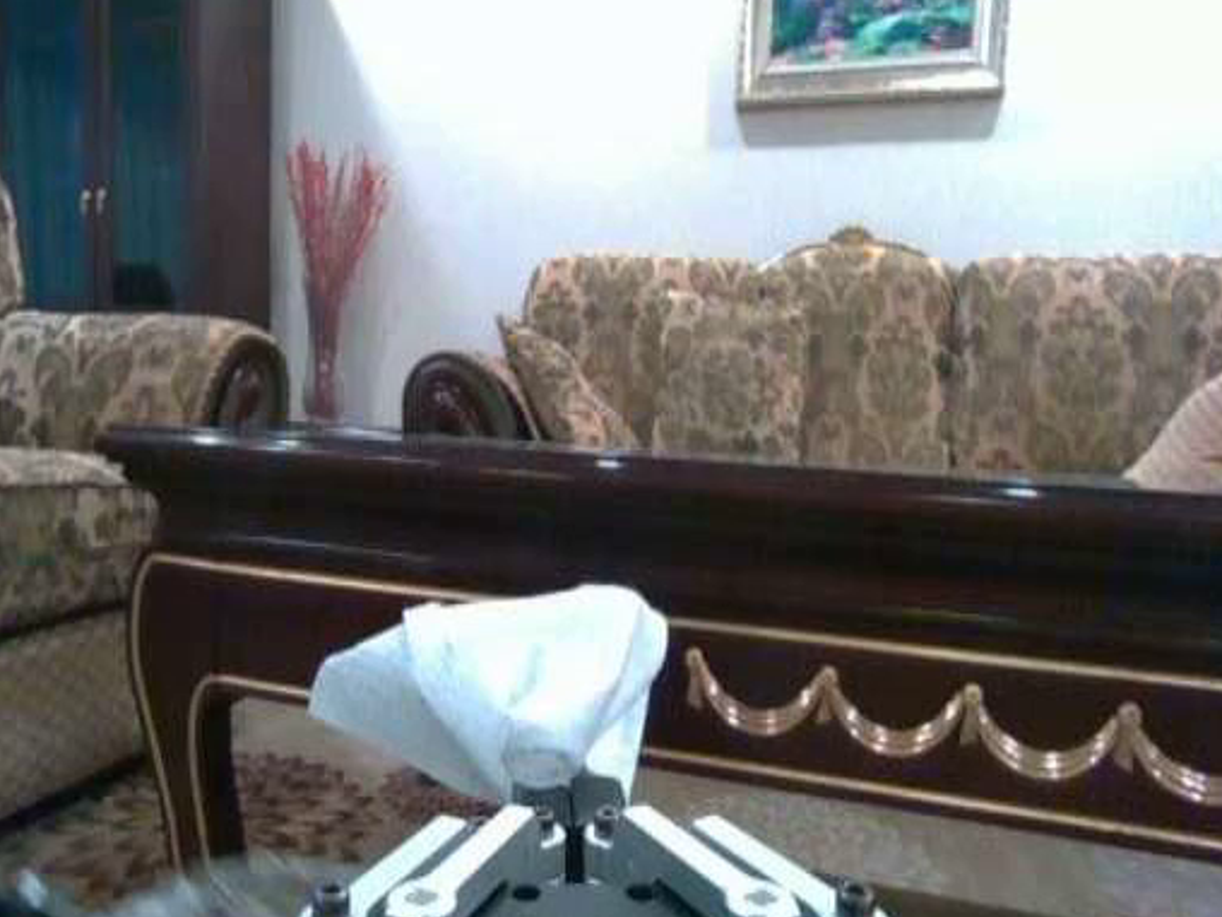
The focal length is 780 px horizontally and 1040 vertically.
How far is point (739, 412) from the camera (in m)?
2.129
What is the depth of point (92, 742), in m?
1.318
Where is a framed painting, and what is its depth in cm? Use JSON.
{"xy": [845, 22], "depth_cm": 243.8}
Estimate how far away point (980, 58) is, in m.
2.328
